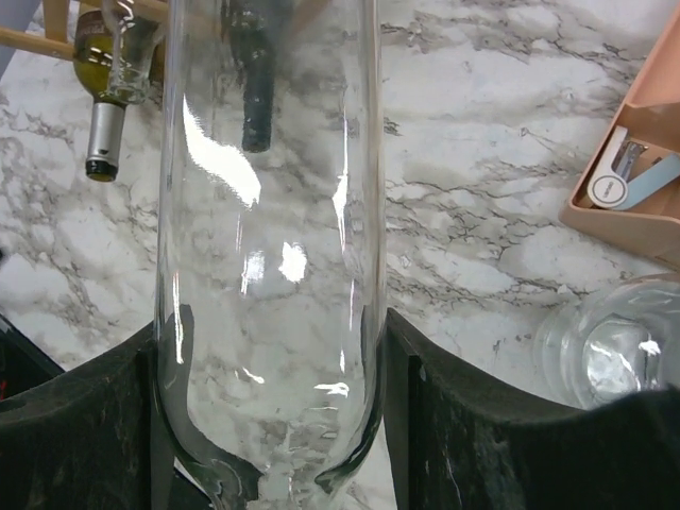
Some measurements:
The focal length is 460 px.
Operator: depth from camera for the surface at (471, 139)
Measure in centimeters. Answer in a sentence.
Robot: Along the camera's viewing axis, the surface at (471, 139) is 40.7 cm out.
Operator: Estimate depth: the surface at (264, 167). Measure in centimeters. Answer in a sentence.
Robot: In this image, the depth of the surface at (264, 167) is roughly 12.0 cm.
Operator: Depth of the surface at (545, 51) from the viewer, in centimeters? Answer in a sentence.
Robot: Along the camera's viewing axis, the surface at (545, 51) is 40.4 cm out.
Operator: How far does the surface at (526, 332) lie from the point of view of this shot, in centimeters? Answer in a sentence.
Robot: The camera is separated from the surface at (526, 332) by 37.0 cm.
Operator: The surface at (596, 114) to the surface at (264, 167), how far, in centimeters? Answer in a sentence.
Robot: Measured in 3D, the distance from the surface at (596, 114) to the surface at (264, 167) is 35.8 cm.
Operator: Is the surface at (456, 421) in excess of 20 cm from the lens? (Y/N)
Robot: N
